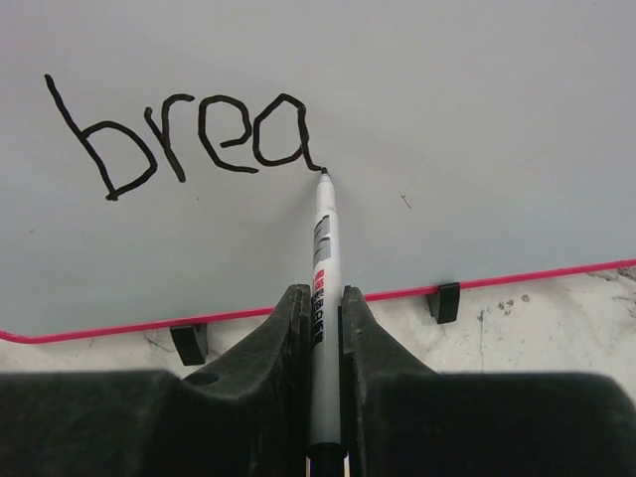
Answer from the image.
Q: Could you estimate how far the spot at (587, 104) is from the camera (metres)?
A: 0.196
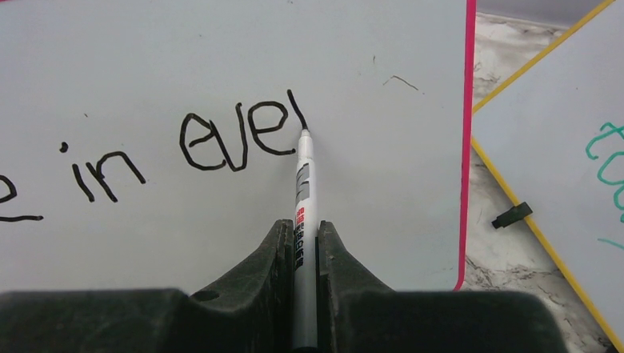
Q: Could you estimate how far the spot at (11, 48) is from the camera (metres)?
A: 0.157
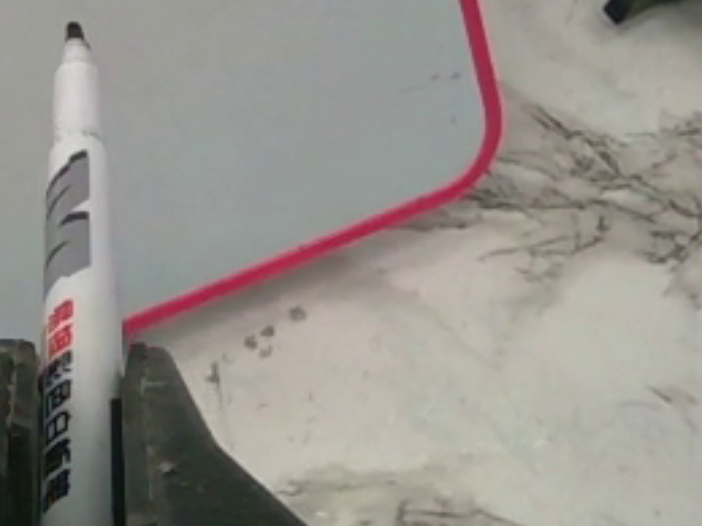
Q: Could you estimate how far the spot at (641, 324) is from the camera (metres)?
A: 0.415
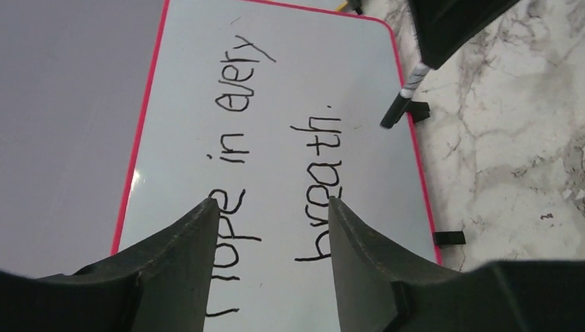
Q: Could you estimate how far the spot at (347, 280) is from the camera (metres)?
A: 0.102
